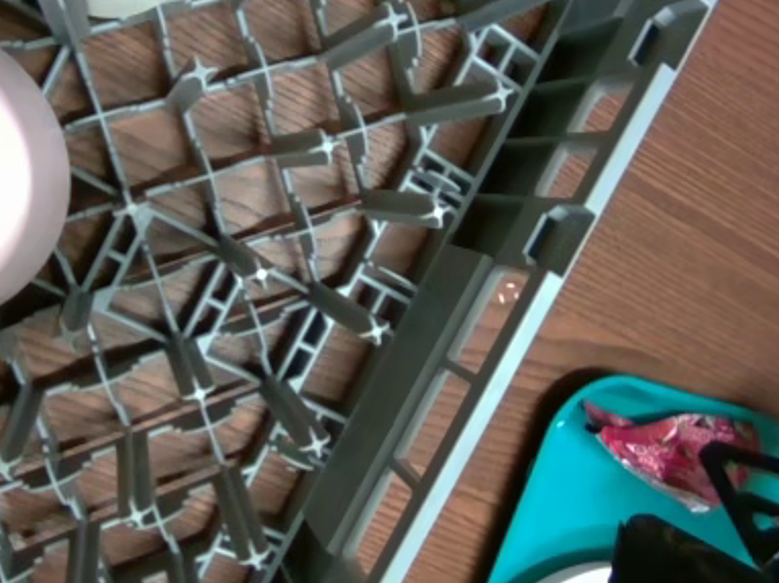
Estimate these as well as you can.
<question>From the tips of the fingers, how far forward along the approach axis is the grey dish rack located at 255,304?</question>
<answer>0.235 meters</answer>
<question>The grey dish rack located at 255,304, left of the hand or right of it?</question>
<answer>left</answer>
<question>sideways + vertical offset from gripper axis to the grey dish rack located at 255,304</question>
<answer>left by 0.021 meters, down by 0.077 meters</answer>
